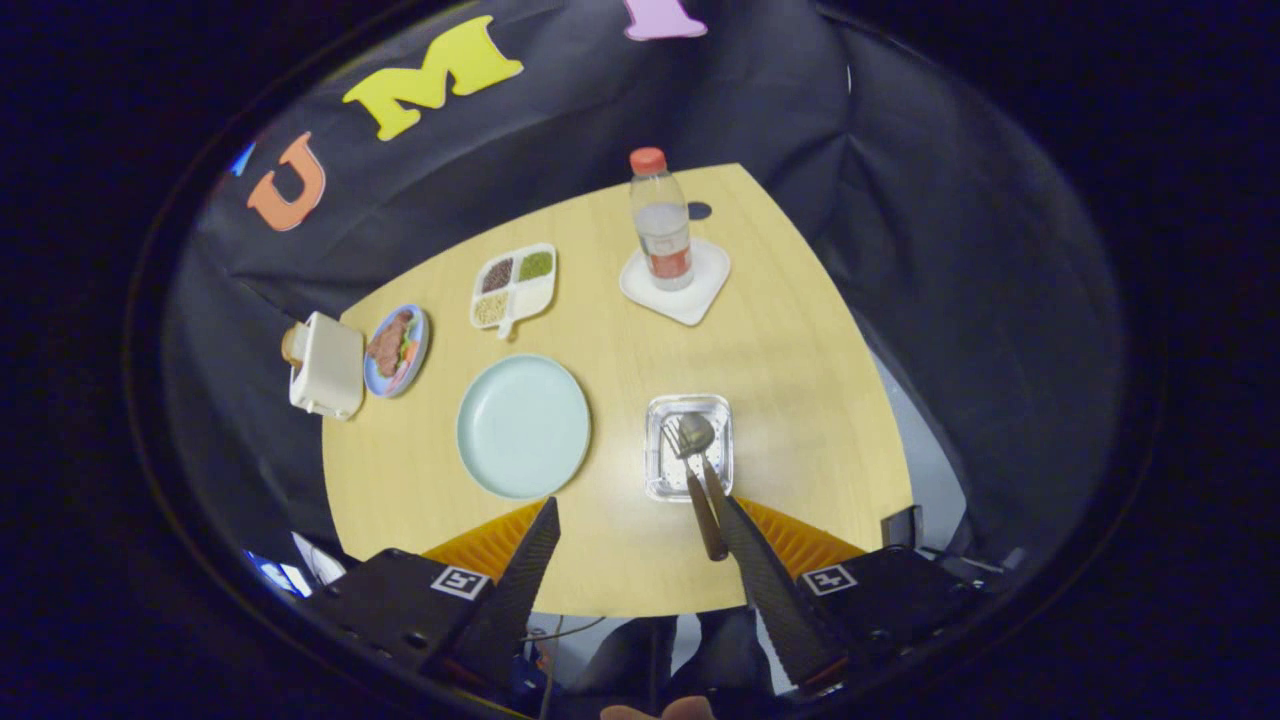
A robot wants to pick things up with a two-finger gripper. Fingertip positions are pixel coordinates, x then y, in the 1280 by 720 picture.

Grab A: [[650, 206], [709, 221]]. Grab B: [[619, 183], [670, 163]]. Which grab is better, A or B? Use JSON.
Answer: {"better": "B", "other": "finger_hits_object"}

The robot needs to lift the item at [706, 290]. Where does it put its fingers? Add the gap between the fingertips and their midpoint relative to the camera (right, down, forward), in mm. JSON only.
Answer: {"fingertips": [[627, 169], [687, 176]], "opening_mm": 69, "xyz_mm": [6, -210, 253]}

